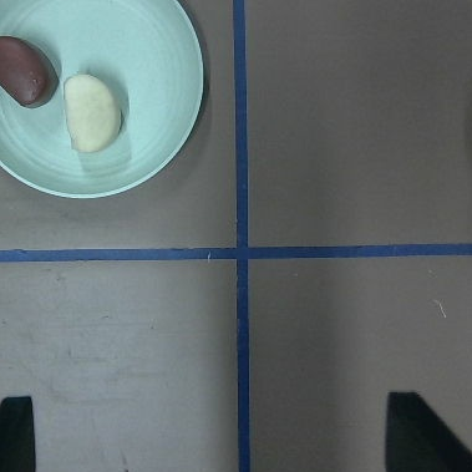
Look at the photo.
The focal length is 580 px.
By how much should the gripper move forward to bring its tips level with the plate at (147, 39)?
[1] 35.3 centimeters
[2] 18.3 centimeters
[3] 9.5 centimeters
[1]
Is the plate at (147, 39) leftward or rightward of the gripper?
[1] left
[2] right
[1]
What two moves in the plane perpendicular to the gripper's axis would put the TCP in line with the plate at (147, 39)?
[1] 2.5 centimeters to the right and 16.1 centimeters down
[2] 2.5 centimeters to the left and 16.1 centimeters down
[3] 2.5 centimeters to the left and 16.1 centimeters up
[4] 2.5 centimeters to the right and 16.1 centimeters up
[3]
